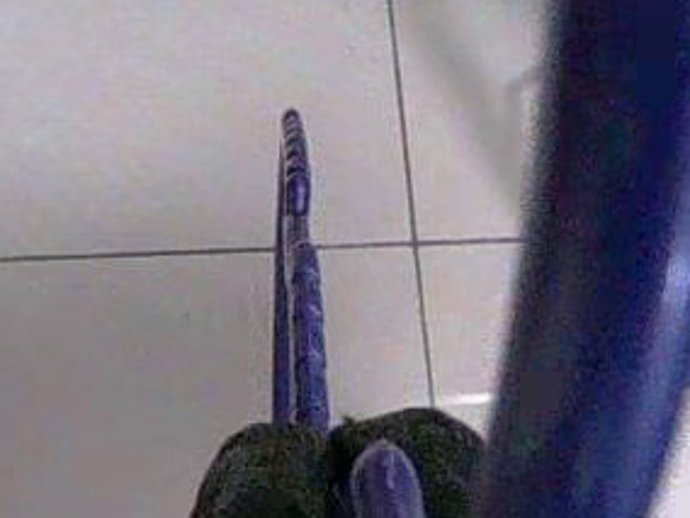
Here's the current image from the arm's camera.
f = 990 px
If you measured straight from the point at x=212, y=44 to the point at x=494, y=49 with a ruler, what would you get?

Estimated: 8.6 inches.

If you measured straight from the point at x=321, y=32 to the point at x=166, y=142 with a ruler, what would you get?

Estimated: 5.6 inches.

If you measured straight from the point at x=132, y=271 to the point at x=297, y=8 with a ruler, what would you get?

Estimated: 8.8 inches.

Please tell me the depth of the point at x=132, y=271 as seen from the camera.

24.7 inches or so.

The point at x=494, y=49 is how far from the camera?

30.1 inches.

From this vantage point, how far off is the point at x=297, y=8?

Depth: 27.8 inches.

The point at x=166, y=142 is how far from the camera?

Looks like 25.7 inches.

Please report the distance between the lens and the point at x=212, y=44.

I'd say 26.7 inches.

